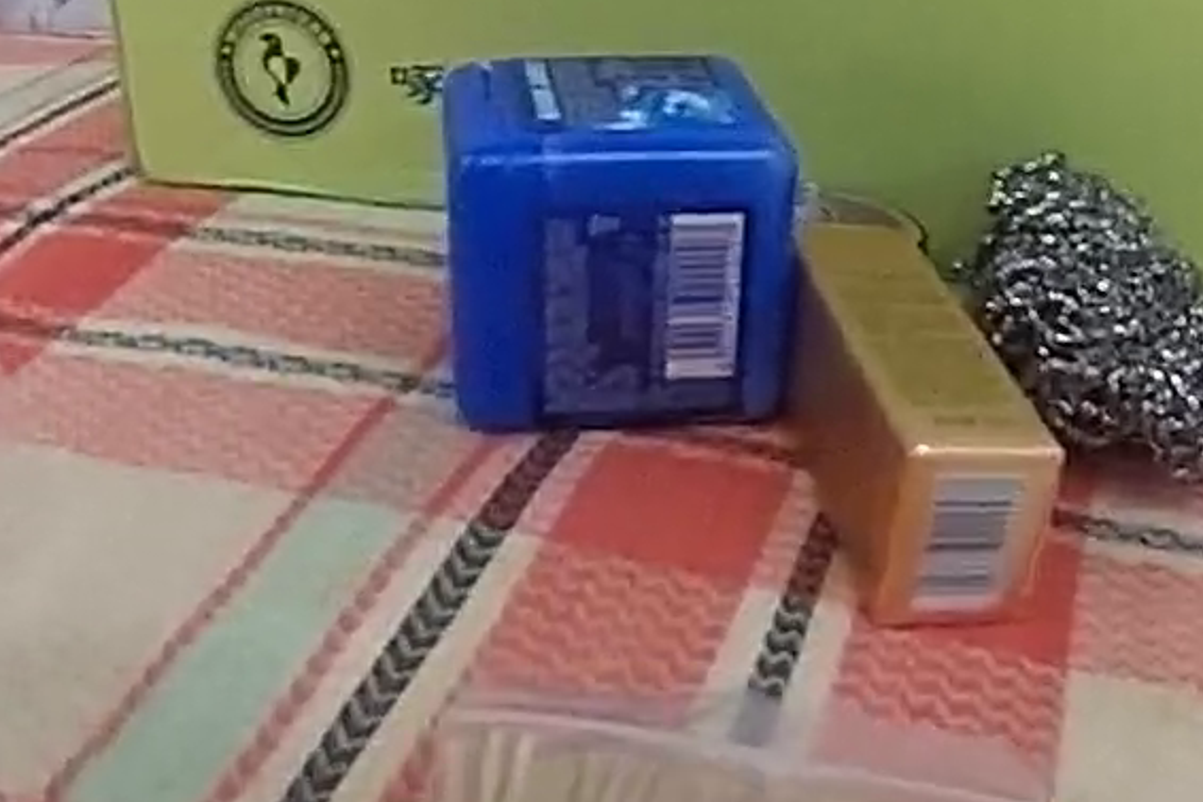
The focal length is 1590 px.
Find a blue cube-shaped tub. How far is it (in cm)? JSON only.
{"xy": [617, 237], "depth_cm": 25.7}
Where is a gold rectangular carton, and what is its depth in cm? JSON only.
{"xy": [936, 471], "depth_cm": 22.1}
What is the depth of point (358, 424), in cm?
28.4
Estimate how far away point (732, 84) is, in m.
0.275
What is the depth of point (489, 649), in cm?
23.0
